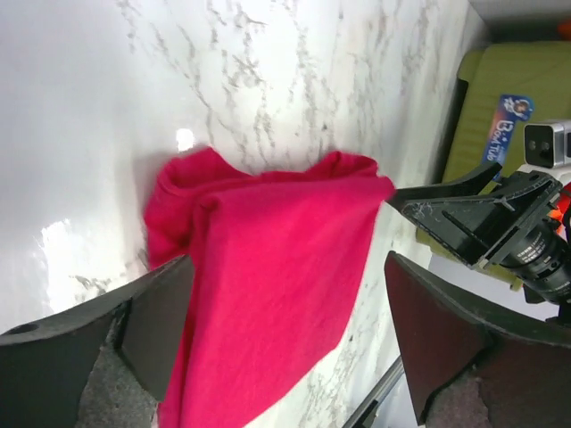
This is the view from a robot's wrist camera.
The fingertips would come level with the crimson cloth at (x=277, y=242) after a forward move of 2.0 inches.
